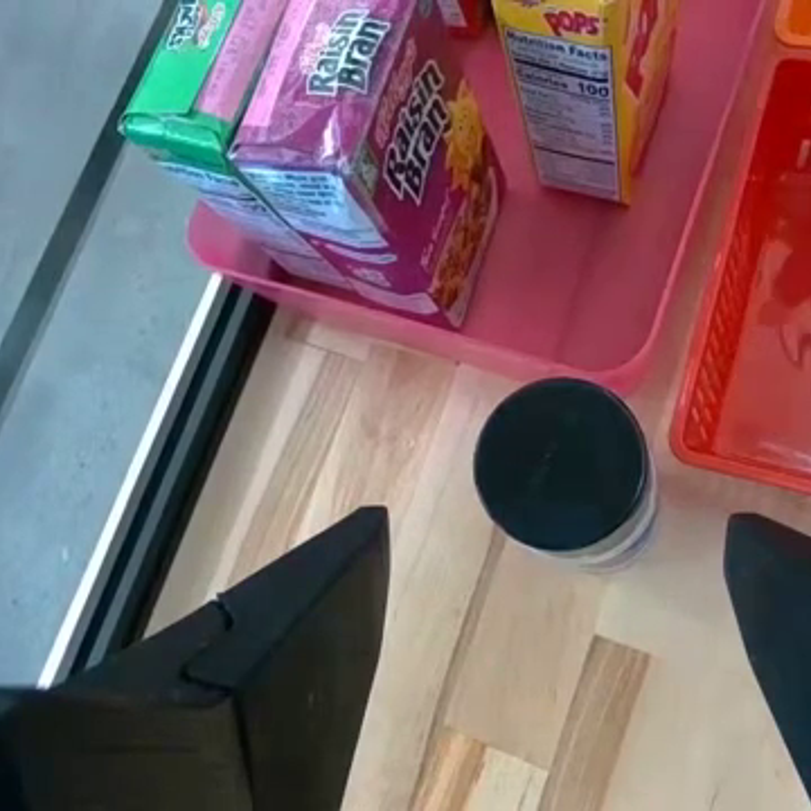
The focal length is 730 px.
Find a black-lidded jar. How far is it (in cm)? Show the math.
Position in the image: (562, 469)
Edges: (565, 379), (565, 562)
Apparent size = 562 − 379 = 183 px
Physical size ≈ 4.6 cm
Distance from the camera = focal length × physical size / apparent size = 730 × 4.6 / 183 = 18.3 cm
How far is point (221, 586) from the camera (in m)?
0.31
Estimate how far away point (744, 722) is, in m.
0.26
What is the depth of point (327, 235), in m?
0.25
